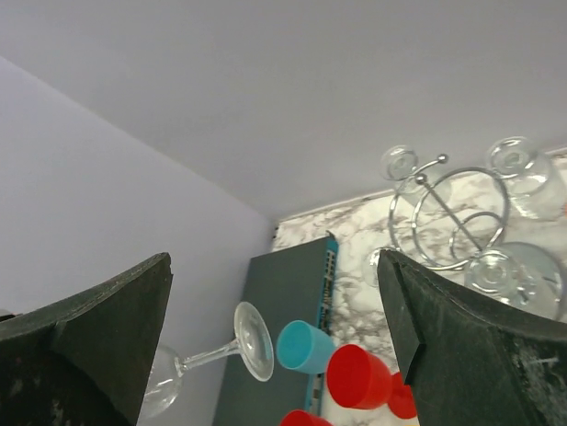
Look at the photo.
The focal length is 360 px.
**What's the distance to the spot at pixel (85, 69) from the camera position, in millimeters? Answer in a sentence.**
Seen from the camera, the spot at pixel (85, 69) lies at a depth of 737 mm.

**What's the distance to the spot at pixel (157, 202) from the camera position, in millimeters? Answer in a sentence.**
Seen from the camera, the spot at pixel (157, 202) lies at a depth of 916 mm.

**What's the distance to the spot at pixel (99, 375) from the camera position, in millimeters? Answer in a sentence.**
Seen from the camera, the spot at pixel (99, 375) lies at a depth of 94 mm.

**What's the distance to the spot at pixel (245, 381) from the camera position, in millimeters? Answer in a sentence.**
Seen from the camera, the spot at pixel (245, 381) lies at a depth of 830 mm.

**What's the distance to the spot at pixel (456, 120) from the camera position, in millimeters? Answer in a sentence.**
Seen from the camera, the spot at pixel (456, 120) lies at a depth of 632 mm.

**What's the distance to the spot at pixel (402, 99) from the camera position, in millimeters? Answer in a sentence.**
Seen from the camera, the spot at pixel (402, 99) lies at a depth of 626 mm.

